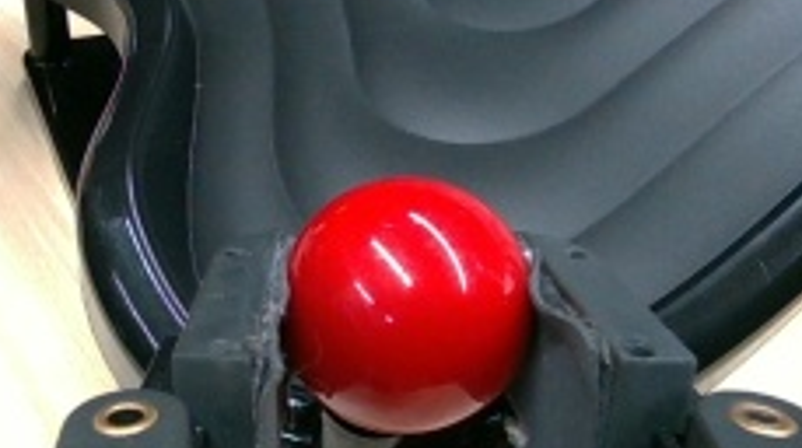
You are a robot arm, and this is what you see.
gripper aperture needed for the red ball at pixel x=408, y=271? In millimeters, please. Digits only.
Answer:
29
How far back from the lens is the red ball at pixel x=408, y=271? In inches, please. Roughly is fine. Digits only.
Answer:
3
